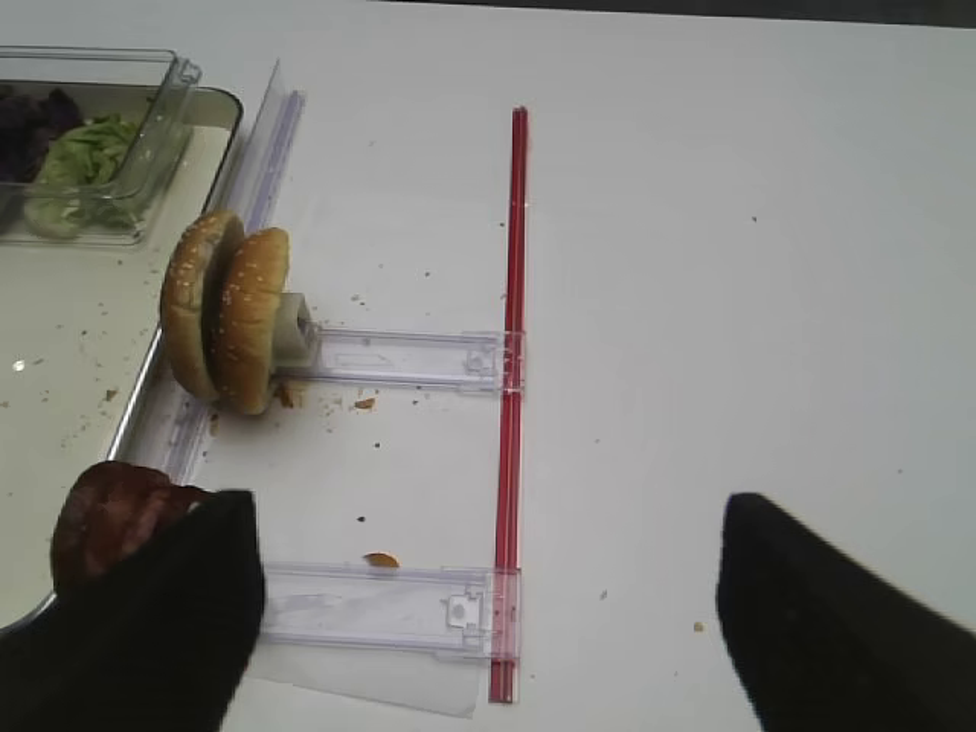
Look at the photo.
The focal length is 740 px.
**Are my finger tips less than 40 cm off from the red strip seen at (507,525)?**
Yes.

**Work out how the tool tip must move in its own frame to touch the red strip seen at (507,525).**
0.9 cm to the right; 13.8 cm down; 20.0 cm forward.

